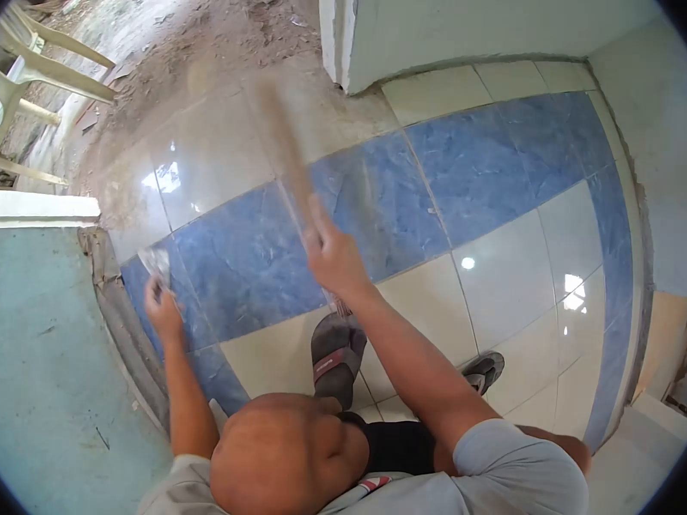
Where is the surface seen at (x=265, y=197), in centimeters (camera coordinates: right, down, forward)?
(-17.3, -13.3, 55.8)

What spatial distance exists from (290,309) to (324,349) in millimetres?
117

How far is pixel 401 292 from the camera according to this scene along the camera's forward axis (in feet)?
1.893

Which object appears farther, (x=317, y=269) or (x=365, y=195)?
(x=365, y=195)

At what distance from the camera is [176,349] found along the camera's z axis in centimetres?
38.1

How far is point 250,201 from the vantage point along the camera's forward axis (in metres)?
0.560

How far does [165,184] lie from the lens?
540mm

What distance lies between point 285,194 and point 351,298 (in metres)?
0.300

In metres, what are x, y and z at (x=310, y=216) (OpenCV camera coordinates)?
(-0.053, -0.066, 0.421)

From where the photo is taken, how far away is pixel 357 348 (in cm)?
54.5

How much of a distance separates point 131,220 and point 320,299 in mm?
553

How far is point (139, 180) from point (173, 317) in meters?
0.412

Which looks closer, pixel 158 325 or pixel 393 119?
pixel 158 325

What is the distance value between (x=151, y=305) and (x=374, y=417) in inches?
23.39

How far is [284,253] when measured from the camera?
1.851ft

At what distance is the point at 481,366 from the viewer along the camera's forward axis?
56.0 cm

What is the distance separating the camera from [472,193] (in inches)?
21.87

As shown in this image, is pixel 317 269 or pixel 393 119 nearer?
pixel 317 269

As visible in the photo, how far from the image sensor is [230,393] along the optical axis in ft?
1.904

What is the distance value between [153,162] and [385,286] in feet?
2.200

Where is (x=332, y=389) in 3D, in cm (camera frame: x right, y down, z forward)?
(-2.1, 28.1, 50.9)
